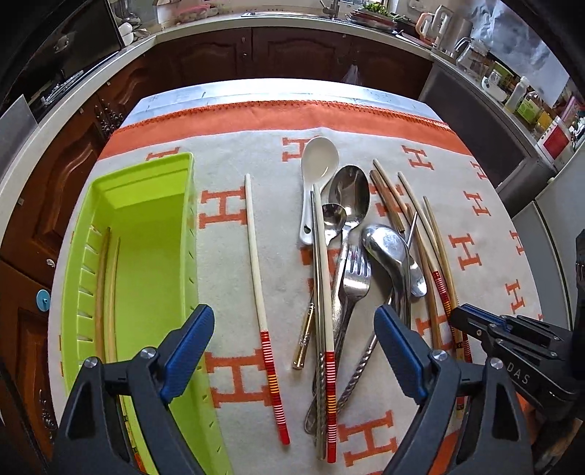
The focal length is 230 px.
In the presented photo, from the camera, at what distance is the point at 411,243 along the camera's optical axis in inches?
7.93

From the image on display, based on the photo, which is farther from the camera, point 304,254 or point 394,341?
point 304,254

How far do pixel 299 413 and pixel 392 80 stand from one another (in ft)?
3.55

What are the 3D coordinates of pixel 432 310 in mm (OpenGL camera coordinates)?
(126, -56, -167)

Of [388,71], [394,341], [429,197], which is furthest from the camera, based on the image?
[388,71]

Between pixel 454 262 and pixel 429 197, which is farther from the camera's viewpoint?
pixel 429 197

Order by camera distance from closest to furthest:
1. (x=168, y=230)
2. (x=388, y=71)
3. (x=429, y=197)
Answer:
(x=168, y=230)
(x=429, y=197)
(x=388, y=71)

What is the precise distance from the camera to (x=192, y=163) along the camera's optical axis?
165 mm

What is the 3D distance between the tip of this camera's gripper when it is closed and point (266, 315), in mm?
40

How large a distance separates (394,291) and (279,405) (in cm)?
12.3

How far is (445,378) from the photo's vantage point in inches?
2.05

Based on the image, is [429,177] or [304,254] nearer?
[304,254]

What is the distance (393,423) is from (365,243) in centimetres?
15.8

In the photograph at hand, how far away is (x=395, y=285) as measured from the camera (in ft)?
0.53

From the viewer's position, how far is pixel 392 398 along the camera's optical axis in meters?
0.14

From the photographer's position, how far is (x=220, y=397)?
0.427 feet

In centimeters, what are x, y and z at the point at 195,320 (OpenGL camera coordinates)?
(-4.5, -3.4, -9.4)

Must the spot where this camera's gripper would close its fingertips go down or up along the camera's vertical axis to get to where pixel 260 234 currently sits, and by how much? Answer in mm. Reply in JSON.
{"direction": "up", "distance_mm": 47}

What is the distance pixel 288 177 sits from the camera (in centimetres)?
22.2

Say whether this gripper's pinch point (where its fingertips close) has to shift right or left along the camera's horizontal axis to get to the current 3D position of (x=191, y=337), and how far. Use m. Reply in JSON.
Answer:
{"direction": "left", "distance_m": 0.043}

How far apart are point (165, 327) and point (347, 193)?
0.635 ft

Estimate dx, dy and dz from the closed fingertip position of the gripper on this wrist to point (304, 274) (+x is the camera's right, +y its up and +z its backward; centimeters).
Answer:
(1.1, 1.3, -4.8)

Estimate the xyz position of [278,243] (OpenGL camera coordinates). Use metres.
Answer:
(-0.011, 0.003, -0.189)

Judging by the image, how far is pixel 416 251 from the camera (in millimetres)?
198

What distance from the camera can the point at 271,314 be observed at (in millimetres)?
163

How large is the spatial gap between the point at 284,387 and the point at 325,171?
207mm
